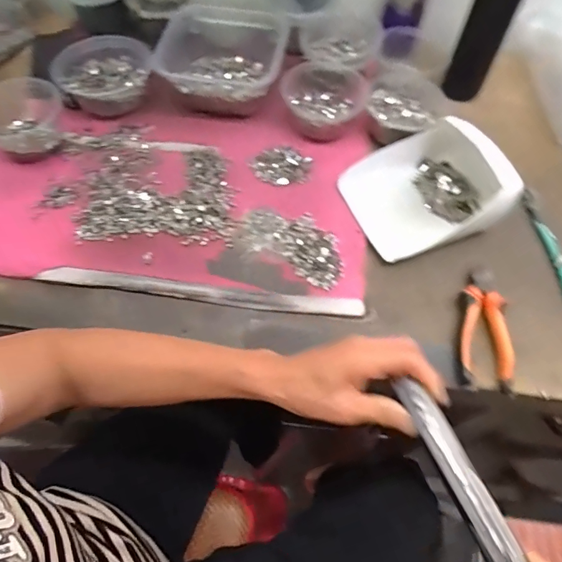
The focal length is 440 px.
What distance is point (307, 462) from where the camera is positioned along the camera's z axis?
1.01 meters

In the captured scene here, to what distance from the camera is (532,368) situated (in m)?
0.48

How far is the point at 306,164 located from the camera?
0.60 meters

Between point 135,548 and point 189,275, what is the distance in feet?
0.96

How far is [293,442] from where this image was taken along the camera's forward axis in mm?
1019

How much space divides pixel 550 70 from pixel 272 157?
0.47 meters

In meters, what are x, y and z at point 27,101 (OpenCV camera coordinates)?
(-0.359, -0.255, 0.620)

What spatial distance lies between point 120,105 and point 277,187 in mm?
261

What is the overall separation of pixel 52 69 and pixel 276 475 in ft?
3.05

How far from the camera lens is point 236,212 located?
0.56 metres

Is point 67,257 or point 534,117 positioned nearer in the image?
point 67,257

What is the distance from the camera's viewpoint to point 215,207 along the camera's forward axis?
0.56m

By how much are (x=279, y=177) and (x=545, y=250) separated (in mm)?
348

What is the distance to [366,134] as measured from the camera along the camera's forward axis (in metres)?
0.62

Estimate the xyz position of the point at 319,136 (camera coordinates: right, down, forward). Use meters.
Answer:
(0.053, -0.202, 0.609)

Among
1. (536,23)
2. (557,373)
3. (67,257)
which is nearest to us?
(557,373)

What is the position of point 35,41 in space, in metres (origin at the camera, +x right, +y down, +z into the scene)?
(-0.407, -0.397, 0.723)

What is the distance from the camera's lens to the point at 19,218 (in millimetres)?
546

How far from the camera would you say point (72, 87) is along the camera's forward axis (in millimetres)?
605

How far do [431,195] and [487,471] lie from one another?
789 mm

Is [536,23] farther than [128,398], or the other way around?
[536,23]

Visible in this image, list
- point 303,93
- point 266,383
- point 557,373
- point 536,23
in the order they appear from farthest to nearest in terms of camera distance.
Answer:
point 536,23
point 303,93
point 557,373
point 266,383

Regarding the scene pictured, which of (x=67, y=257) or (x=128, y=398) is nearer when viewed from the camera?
(x=128, y=398)
